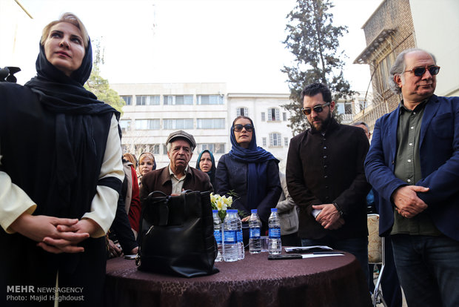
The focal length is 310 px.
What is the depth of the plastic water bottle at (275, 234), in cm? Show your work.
Edges: (275, 208), (274, 255)
True size ≈ 35.6 cm
Size in the image = √((275 - 274)² + (255 - 208)²) = 47 px
Depth = focal length · true size / size in the image = 310 · 35.6 / 47 = 234.8 cm
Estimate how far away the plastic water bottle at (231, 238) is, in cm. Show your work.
Edges: (229, 209), (230, 261)
True size ≈ 35.2 cm
Size in the image = √((230 - 229)² + (261 - 209)²) = 52 px
Depth = focal length · true size / size in the image = 310 · 35.2 / 52 = 209.8 cm
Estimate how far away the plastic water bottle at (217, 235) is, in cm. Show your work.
Edges: (216, 210), (219, 261)
True size ≈ 37.7 cm
Size in the image = √((219 - 216)² + (261 - 210)²) = 51 px
Depth = focal length · true size / size in the image = 310 · 37.7 / 51 = 229.2 cm
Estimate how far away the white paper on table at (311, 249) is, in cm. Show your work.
Edges: (284, 250), (332, 248)
True size ≈ 35.7 cm
Size in the image = √((332 - 284)² + (250 - 248)²) = 48 px
Depth = focal length · true size / size in the image = 310 · 35.7 / 48 = 230.6 cm
